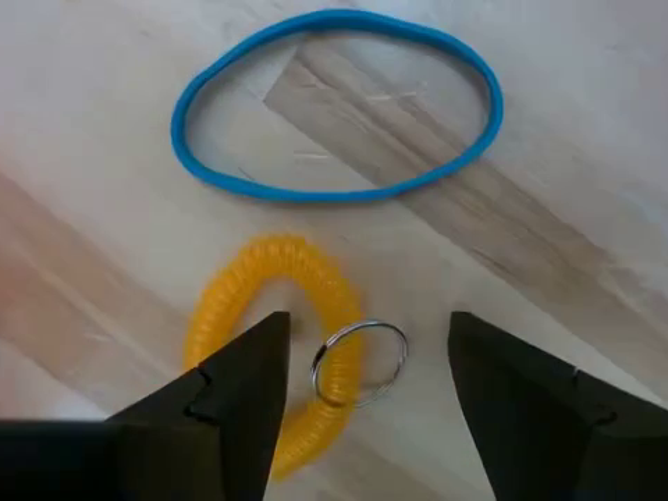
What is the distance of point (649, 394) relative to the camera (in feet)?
0.346

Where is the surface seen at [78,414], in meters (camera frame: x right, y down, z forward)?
(-0.066, 0.042, 0.115)

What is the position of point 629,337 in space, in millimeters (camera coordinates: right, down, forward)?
(68, 20, 103)

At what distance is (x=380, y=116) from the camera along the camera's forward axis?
3.88 inches

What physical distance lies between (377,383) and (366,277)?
0.085 feet

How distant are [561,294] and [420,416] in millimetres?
43

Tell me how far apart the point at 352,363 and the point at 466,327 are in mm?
27

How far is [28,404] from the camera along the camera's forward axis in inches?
4.53

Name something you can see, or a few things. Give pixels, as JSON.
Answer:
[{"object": "yellow coil keyring", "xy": [338, 309]}, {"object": "blue band", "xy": [337, 103]}]

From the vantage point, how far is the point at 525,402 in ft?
0.237

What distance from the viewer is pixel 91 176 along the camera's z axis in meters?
0.104

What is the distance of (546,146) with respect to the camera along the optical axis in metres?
0.098

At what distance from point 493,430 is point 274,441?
4.3 centimetres

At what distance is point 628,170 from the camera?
98 mm

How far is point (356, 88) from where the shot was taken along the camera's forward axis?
9.8cm
